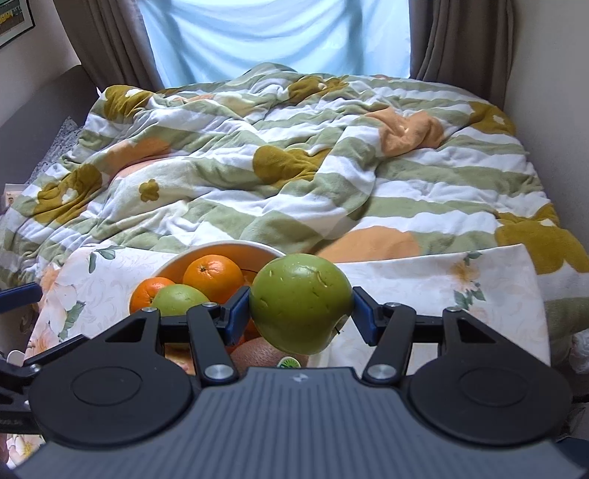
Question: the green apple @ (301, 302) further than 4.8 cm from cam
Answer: Yes.

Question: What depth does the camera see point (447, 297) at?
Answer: 23.5 cm.

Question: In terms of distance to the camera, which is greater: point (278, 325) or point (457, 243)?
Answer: Point (457, 243).

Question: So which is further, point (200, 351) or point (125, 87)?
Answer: Point (125, 87).

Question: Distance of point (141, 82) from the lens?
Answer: 110.3 cm.

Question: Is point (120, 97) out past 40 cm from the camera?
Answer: Yes.

